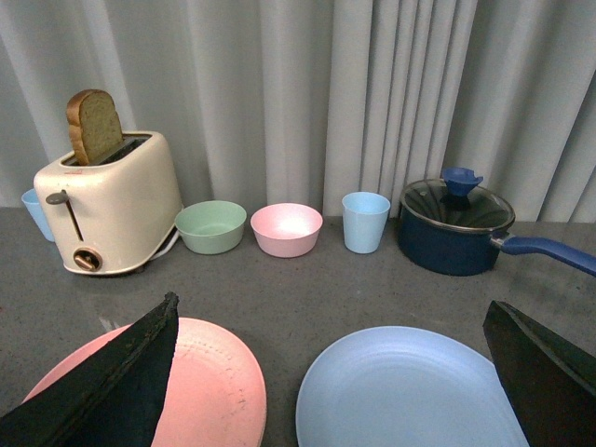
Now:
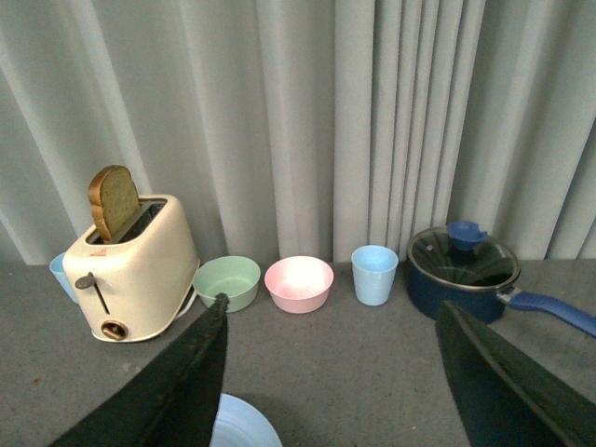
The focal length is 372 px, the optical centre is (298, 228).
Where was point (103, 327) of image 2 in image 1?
[76, 255]
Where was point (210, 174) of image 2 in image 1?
[199, 113]
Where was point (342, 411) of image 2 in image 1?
[326, 344]
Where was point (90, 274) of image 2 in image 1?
[64, 191]
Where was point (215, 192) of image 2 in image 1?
[203, 131]
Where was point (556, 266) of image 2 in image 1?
[549, 226]
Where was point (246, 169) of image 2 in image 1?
[236, 108]
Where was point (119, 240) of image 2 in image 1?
[98, 164]
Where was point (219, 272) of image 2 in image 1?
[203, 216]
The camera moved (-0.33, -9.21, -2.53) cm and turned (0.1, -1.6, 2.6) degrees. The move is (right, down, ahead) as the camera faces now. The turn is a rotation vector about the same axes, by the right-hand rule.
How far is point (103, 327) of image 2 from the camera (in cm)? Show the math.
In image 1: (76, 255)
Lens distortion: small
With the camera's turn undone = (76, 255) rotated by (-0.1, 1.6, -2.6) degrees = (91, 265)
Parallax in y = 265 − 327 = -62 px
Pixels from centre = 265 − 228 = 37 px
Depth = (focal length × move down − pixels from centre × move ahead) ÷ parallax = (372 × (-9.21) − 37 × (-2.53)) ÷ (-62) = (-3426.12 − (-93.61)) ÷ (-62) = -3332.51 ÷ (-62) = 53.8 cm
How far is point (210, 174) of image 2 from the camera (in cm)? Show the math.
In image 1: (199, 113)
Lens distortion: small
With the camera's turn undone = (199, 113) rotated by (-0.1, 1.6, -2.6) degrees = (205, 119)
Parallax in y = 119 − 174 = -55 px
Pixels from centre = 119 − 228 = -109 px
Depth = (focal length × move down − pixels from centre × move ahead) ÷ parallax = (372 × (-9.21) − (-109) × (-2.53)) ÷ (-55) = (-3426.12 − 275.77) ÷ (-55) = -3701.89 ÷ (-55) = 67.3 cm
